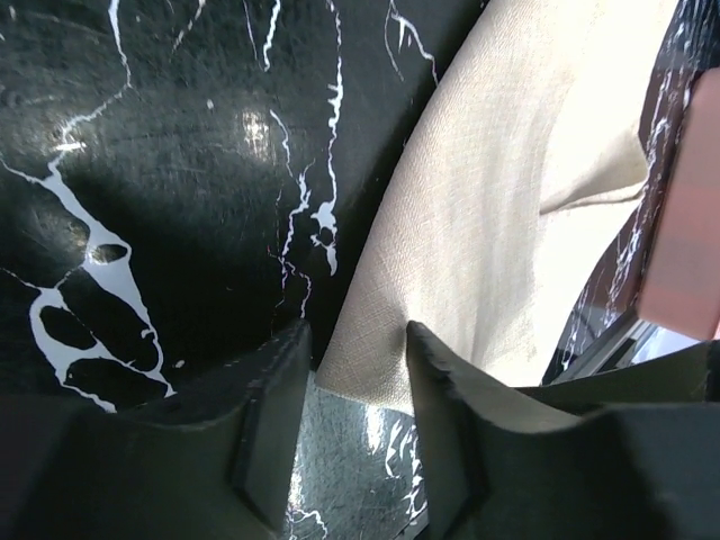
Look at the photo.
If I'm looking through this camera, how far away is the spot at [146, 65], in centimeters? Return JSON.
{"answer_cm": 9.7}

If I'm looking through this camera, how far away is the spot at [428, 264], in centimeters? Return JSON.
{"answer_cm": 17.1}

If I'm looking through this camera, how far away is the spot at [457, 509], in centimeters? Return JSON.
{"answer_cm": 7.5}

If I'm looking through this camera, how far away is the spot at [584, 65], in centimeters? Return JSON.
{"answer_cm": 22.6}

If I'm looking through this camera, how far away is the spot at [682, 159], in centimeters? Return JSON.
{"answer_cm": 46.7}

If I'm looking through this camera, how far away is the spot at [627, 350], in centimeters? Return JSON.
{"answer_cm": 53.5}

